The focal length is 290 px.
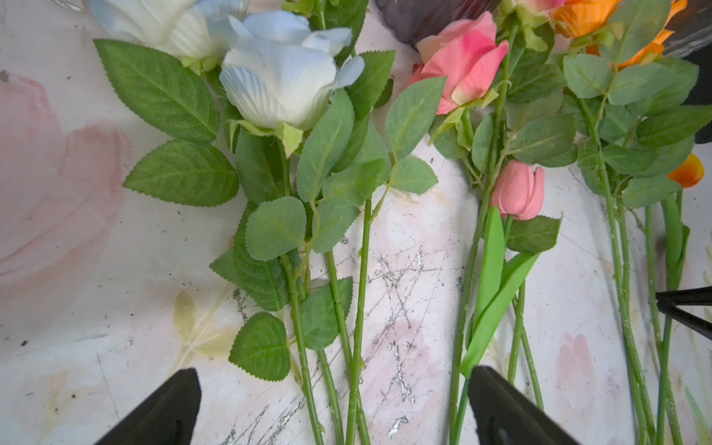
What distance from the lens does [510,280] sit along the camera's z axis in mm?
233

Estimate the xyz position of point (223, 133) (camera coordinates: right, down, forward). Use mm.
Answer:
(-77, -48, 162)

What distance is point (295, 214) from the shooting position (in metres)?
0.143

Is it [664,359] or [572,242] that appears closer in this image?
[572,242]

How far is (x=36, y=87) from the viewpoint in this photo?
0.144 meters

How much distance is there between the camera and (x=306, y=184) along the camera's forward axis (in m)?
0.153

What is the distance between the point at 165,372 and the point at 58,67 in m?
0.171

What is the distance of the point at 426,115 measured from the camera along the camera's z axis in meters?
0.220

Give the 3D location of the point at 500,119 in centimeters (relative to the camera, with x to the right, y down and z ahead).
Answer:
(11.9, -8.0, 25.0)

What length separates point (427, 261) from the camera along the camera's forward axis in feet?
0.780

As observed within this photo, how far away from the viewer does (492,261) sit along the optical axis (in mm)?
227

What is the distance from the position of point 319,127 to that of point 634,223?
414mm

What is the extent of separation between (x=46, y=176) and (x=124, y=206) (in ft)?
0.127

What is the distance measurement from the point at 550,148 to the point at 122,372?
312mm

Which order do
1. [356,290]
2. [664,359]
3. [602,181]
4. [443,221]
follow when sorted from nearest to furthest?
[356,290], [443,221], [602,181], [664,359]

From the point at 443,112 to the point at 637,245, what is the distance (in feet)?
1.018

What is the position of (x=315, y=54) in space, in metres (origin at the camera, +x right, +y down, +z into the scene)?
(-0.018, -0.070, 0.126)

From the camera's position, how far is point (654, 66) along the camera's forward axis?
288 mm

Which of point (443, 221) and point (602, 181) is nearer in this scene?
point (443, 221)

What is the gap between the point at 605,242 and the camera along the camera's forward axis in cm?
34.0

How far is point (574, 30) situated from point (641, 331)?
306mm

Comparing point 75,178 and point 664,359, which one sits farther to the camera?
point 664,359

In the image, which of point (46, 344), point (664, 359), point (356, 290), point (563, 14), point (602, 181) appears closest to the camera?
point (46, 344)
